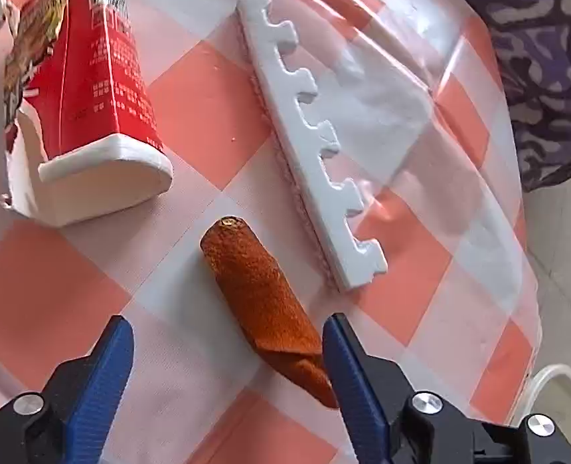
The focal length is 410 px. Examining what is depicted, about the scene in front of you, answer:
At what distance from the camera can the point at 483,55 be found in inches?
10.76

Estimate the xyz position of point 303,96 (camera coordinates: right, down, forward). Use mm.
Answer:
(9, -61, 177)

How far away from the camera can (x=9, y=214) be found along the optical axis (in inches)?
5.31

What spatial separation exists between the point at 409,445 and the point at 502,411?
0.173 m

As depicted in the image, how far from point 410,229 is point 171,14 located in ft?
0.518

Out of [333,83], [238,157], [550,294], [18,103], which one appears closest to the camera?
[18,103]

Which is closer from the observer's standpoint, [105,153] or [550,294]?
[105,153]

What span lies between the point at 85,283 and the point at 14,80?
8.1 centimetres

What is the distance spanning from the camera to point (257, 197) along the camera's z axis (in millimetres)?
172

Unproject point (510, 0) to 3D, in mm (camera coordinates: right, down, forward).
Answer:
(215, -206, 291)

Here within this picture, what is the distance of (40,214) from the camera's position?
123 millimetres

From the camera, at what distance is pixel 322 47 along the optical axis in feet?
0.645

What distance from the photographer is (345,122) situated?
0.634 feet

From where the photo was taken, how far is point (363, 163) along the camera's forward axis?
7.55 inches

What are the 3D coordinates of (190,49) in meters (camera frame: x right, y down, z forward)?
(-0.043, -0.086, 0.176)

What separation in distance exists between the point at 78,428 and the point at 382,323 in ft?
0.463

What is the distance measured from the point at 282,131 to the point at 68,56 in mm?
92

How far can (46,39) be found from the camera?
108 millimetres

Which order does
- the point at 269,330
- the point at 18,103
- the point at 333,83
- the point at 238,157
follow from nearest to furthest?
1. the point at 18,103
2. the point at 269,330
3. the point at 238,157
4. the point at 333,83

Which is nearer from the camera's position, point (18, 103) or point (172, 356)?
point (18, 103)

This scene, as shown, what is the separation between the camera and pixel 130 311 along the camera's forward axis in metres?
0.145

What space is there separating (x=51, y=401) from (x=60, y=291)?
0.075m

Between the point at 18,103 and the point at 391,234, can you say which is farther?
the point at 391,234
